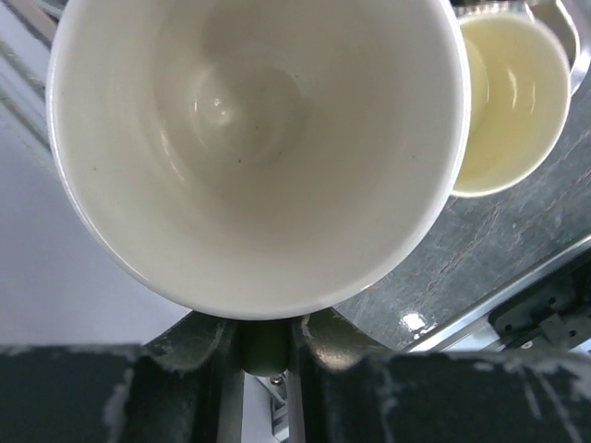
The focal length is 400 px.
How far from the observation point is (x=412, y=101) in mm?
90

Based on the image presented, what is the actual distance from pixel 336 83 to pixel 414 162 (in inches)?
1.39

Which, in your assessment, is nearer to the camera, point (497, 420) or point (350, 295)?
point (497, 420)

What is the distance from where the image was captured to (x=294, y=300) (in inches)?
3.42

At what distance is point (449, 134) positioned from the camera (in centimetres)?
8.3

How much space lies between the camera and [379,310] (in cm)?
33.8

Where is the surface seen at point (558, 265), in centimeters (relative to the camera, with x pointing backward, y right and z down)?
(-33.7, 21.4, 3.6)

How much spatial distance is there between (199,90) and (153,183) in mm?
36

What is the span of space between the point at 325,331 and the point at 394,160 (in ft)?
0.138

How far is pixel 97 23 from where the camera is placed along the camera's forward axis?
0.073 meters

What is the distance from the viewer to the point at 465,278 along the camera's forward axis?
33.5 cm

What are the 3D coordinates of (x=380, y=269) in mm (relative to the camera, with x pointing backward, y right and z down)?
(-86, 18, 10)

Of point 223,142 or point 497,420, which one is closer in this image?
point 497,420

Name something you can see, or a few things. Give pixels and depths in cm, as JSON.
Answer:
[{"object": "cream-yellow mug", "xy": [514, 101], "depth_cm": 23.5}]

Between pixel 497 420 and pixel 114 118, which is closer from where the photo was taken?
pixel 497 420

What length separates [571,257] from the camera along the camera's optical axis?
33.6cm

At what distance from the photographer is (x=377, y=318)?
0.341 metres

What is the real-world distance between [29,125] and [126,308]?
6.78 inches
